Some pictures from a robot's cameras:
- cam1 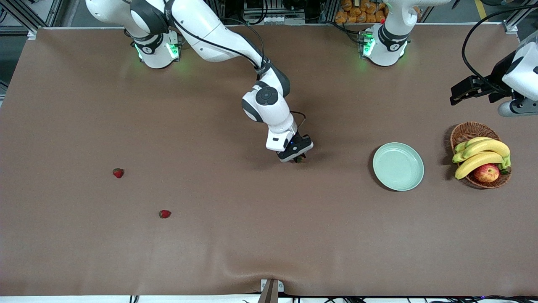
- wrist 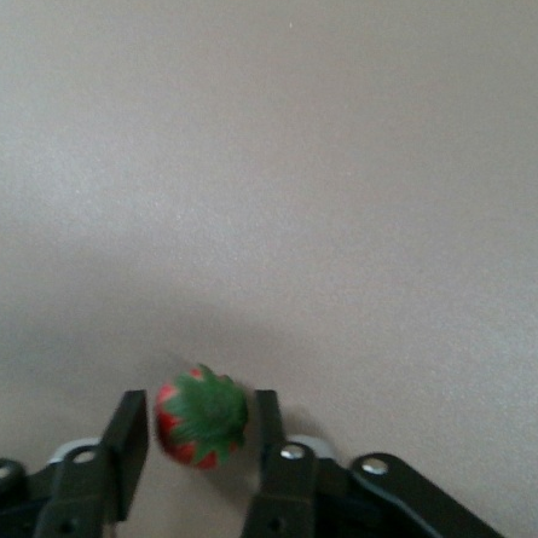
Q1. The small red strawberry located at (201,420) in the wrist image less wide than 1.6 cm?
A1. no

